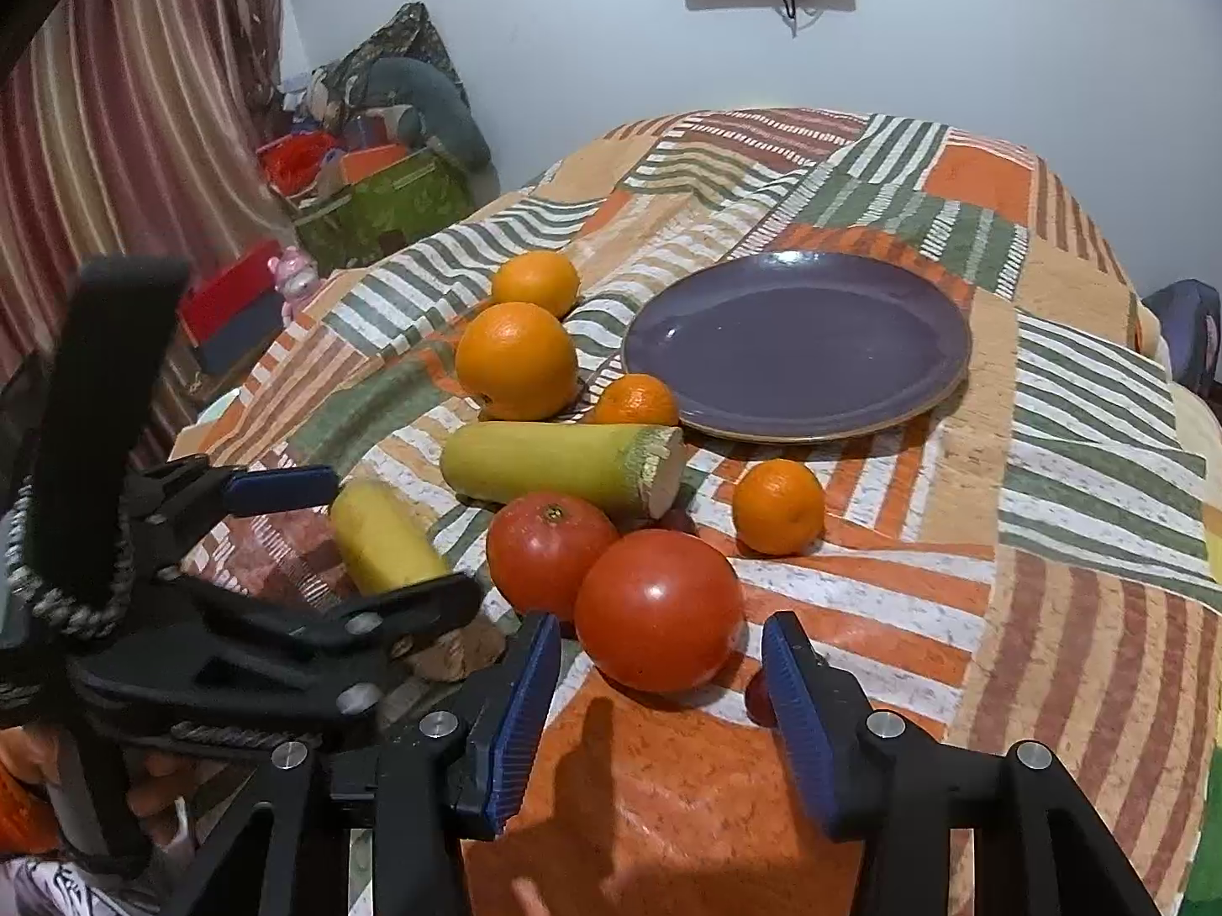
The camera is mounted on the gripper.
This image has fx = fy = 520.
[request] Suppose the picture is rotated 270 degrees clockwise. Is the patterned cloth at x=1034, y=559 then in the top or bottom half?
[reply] Top.
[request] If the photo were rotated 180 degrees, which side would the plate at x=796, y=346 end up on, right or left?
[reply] Left.
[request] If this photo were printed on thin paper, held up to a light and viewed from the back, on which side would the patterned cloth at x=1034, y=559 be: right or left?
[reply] Left.
